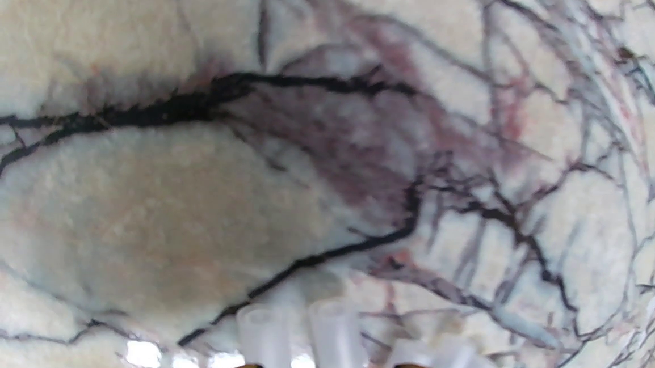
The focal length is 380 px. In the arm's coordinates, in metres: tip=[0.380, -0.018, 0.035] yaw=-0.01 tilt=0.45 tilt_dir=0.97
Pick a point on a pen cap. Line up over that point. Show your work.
Pen cap: pixel (263, 328)
Going straight down, the gripper lands at: (287, 324)
Gap right in the picture: about -0.008 m
Gap up in the picture: about 0.000 m
Picture right, in the arm's axes = (cos(yaw), sin(yaw)) = (cos(-0.01), sin(-0.01)) = (1.000, -0.010)
Picture up, in the arm's axes = (-sin(yaw), cos(yaw)) = (0.010, 1.000)
Move = gap right * picture right + gap up * picture up = -0.008 * (1.000, -0.010) + 0.000 * (0.010, 1.000) = (-0.008, 0.000) m
Target = tip + move = (0.380, -0.018) + (-0.008, 0.000) = (0.372, -0.018) m
Distance to move = sqrt((-0.008)^2 + 0.000^2) = 0.008 m
Already lined up (within 0.02 m)? 0.008 < 0.02, so yes
